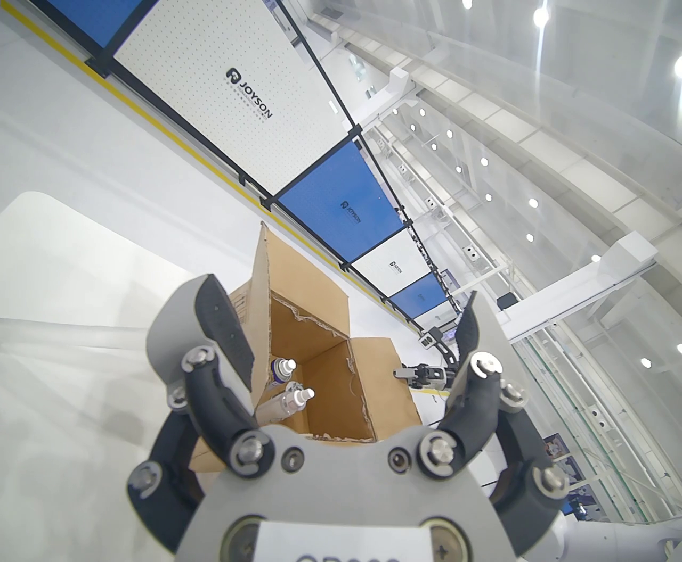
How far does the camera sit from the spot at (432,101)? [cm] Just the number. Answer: 586
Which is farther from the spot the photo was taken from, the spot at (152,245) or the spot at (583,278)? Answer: spot at (583,278)
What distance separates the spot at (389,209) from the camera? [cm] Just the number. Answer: 299
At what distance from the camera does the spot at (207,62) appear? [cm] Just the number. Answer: 166
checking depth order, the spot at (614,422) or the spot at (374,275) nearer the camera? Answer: spot at (374,275)
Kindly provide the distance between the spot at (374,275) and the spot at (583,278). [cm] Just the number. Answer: 354
